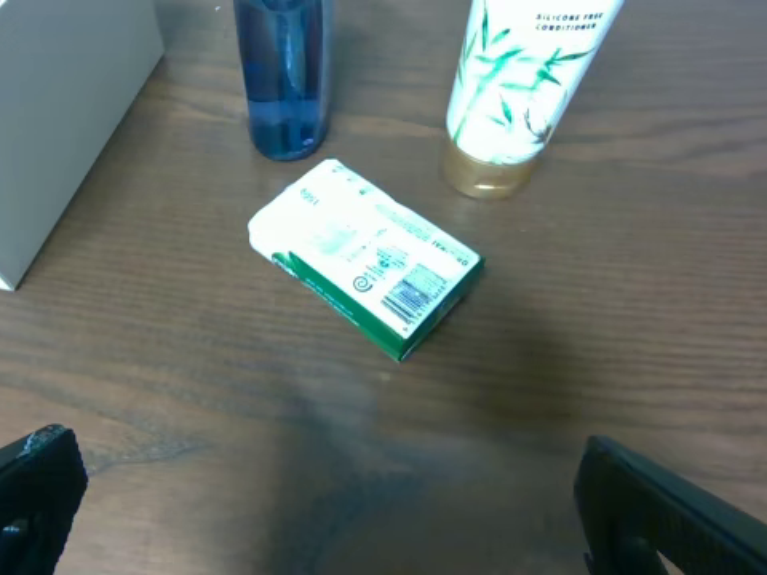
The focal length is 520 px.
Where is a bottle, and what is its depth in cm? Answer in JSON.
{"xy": [534, 39], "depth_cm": 19.3}
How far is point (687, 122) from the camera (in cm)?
30.3
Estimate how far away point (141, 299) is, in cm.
23.3
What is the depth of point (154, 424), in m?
0.202
